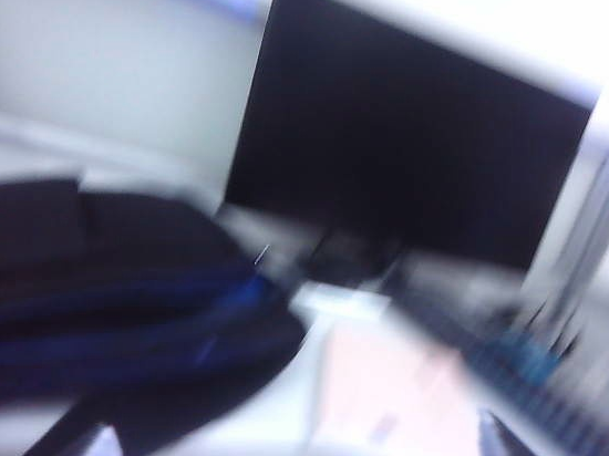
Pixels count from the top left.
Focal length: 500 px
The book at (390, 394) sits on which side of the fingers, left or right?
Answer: Right.
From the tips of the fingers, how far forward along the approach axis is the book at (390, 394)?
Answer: About 0.302 meters.
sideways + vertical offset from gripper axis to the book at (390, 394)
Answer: Right by 0.054 meters; down by 0.317 meters.
